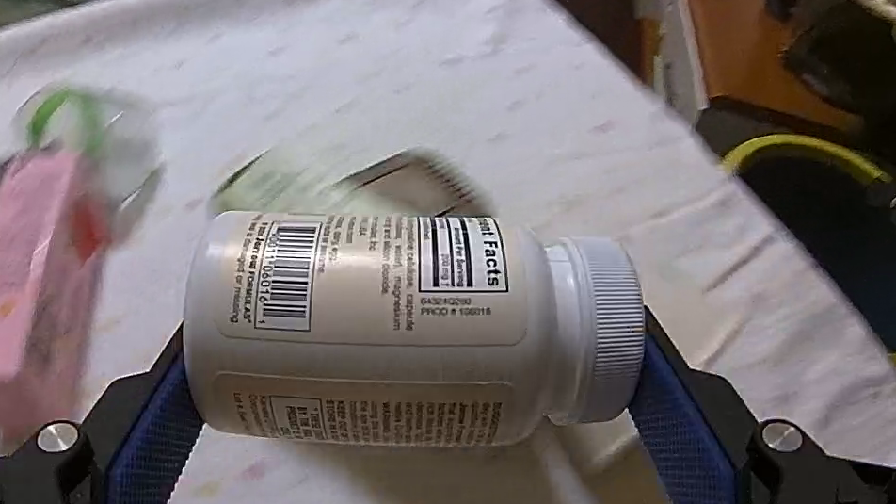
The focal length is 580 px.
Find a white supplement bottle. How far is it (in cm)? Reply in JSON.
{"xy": [408, 317], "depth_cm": 9.3}
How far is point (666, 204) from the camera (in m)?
0.294
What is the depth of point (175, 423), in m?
0.085
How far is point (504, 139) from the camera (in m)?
0.332
